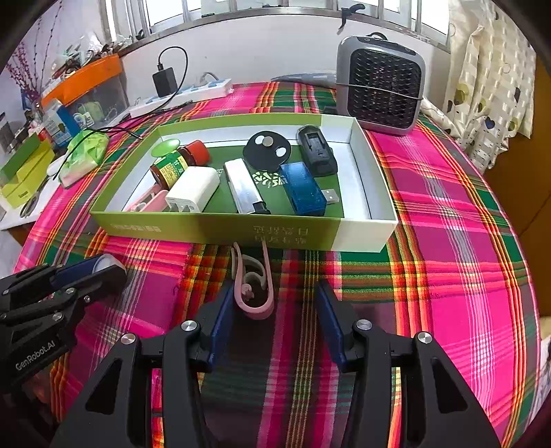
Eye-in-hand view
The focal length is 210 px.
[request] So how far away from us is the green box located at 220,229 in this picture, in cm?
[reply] It's about 13.1 cm away.
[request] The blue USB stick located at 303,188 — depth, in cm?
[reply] The camera is 15.6 cm from the blue USB stick located at 303,188.
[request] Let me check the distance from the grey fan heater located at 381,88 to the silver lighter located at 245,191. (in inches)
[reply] It's about 8.2 in.
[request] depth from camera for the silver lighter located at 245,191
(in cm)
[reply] Close to 16.3 cm.
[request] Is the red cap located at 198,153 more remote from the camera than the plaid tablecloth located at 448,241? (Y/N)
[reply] Y
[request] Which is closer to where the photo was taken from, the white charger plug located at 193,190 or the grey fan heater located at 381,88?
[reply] That's the white charger plug.
